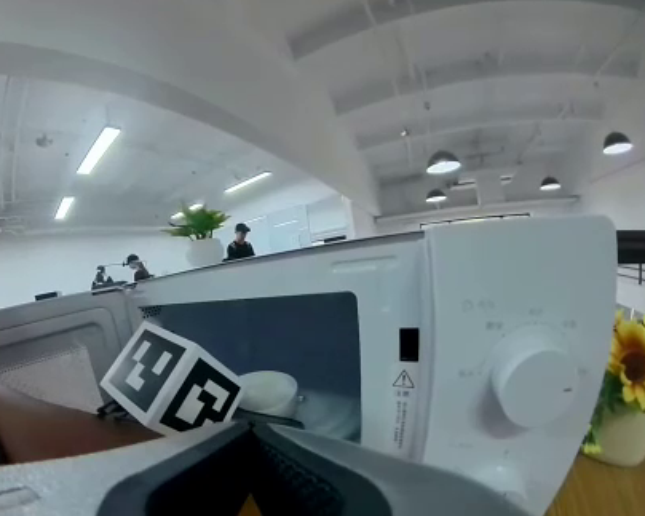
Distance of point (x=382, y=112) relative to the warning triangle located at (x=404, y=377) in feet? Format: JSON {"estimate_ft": 15.6}
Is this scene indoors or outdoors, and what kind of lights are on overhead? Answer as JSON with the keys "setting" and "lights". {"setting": "indoors", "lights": "long strip lights and dome-shaped hanging lamps"}
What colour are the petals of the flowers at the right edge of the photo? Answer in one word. Yellow
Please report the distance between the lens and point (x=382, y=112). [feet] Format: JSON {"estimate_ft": 13.3}
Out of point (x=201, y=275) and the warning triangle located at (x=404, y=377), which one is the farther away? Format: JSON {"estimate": "point (x=201, y=275)"}
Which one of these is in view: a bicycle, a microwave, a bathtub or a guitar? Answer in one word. Microwave
